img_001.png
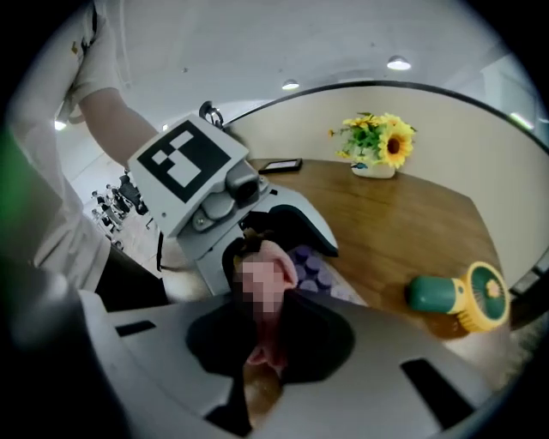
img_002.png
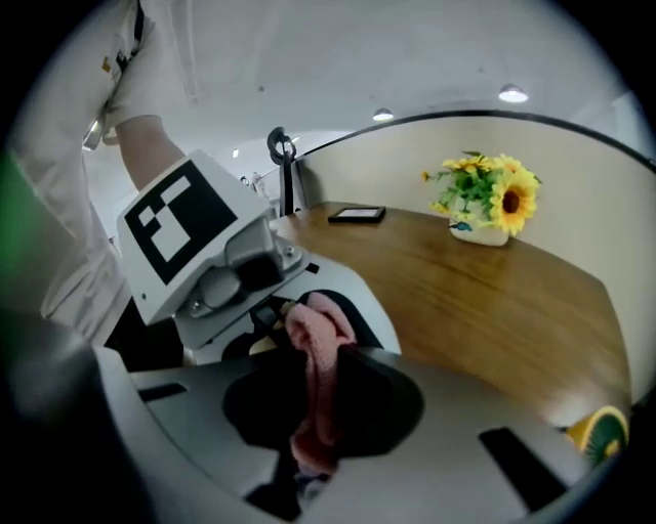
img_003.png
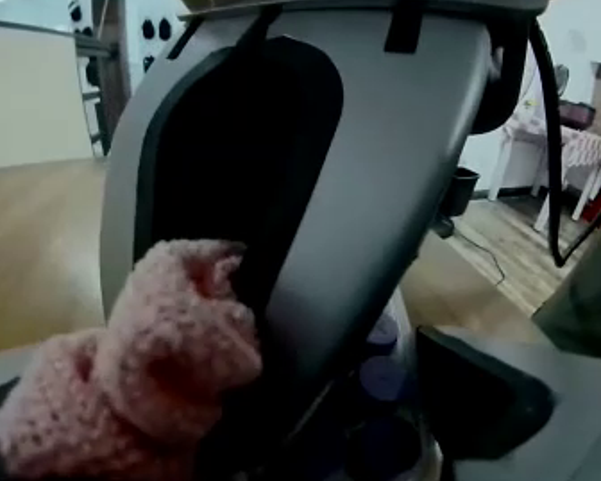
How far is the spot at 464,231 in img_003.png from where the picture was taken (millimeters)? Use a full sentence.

The spot at 464,231 in img_003.png sits 1757 millimeters from the camera.

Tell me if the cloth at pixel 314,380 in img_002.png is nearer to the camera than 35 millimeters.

No

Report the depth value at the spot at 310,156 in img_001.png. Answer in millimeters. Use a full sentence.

Measured from the camera, the spot at 310,156 in img_001.png is 504 millimeters away.

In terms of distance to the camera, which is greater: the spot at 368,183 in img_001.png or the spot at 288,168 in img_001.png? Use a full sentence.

In terms of distance to the camera, between the spot at 368,183 in img_001.png and the spot at 288,168 in img_001.png the larger belongs to the spot at 288,168 in img_001.png.

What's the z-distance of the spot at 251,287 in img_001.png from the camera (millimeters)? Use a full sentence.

From where the picture was taken, the spot at 251,287 in img_001.png is about 90 millimeters away.

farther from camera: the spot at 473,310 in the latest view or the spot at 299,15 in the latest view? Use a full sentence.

As for the spot at 473,310 in the latest view and the spot at 299,15 in the latest view, the farther away is the spot at 473,310 in the latest view.

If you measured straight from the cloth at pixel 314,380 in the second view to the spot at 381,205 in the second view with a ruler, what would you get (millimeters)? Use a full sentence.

The Euclidean distance from the cloth at pixel 314,380 in the second view to the spot at 381,205 in the second view measures 554 millimeters.

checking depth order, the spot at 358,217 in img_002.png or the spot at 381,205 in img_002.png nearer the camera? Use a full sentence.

Comparing the spot at 358,217 in img_002.png and the spot at 381,205 in img_002.png, the smaller distance from the camera belongs to the spot at 358,217 in img_002.png.

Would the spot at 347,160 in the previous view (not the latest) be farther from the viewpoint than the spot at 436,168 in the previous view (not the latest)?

Yes

